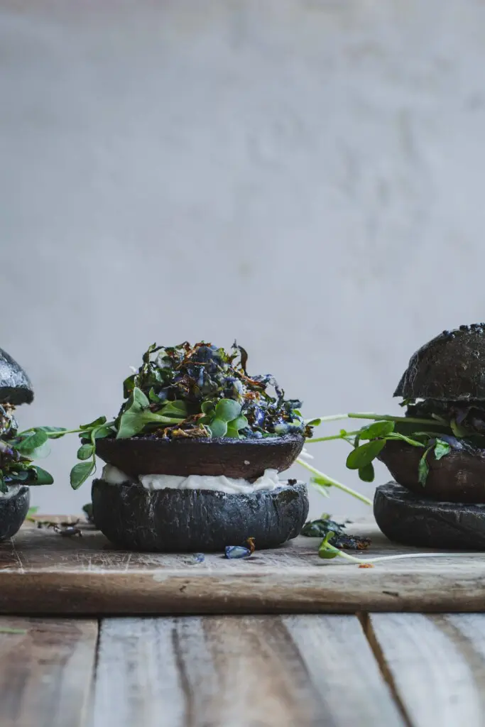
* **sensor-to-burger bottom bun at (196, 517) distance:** 56.7cm
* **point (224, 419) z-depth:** 57.2cm
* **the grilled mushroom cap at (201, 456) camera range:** 56.8cm
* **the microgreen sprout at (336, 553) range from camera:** 55.4cm
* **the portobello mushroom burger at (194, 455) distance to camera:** 56.8cm
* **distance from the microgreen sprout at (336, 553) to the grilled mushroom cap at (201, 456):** 7.6cm
